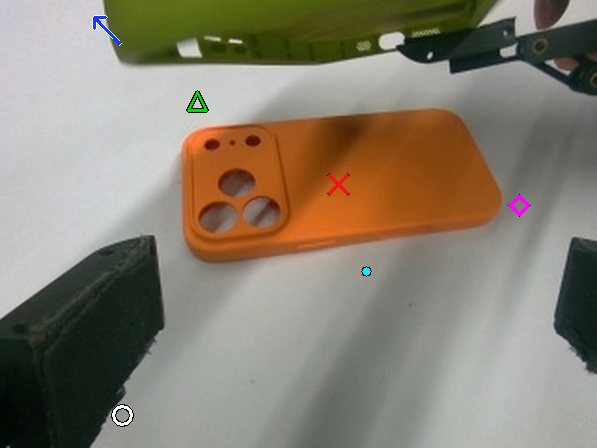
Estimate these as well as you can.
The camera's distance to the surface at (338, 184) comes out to eight inches.
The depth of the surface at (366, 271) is seven inches.
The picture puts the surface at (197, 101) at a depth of nine inches.
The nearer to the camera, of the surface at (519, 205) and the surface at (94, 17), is the surface at (519, 205).
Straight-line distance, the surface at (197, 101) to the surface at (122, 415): seven inches.
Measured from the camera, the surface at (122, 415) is six inches away.
